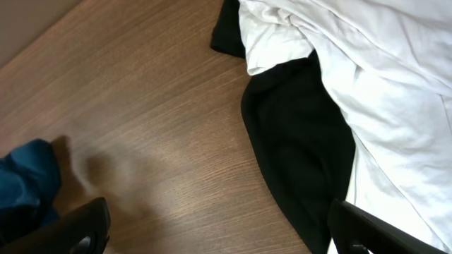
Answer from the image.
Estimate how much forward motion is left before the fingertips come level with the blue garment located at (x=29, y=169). 19.6 cm.
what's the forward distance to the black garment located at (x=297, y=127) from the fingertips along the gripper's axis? 15.0 cm.
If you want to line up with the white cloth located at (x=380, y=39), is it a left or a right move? Right.
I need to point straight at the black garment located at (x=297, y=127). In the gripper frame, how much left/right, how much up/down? Right by 7.8 cm, then down by 3.1 cm.
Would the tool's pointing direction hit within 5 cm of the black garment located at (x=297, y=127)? No.
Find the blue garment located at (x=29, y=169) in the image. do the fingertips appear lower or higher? Lower.
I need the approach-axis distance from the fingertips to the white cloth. 16.0 cm.
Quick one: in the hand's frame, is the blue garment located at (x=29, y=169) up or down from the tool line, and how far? Down by 12.0 cm.
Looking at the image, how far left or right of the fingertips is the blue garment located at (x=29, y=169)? Left by 28.0 cm.
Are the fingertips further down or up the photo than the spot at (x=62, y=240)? Up.
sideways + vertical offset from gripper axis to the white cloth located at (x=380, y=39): Right by 14.8 cm, then up by 5.7 cm.
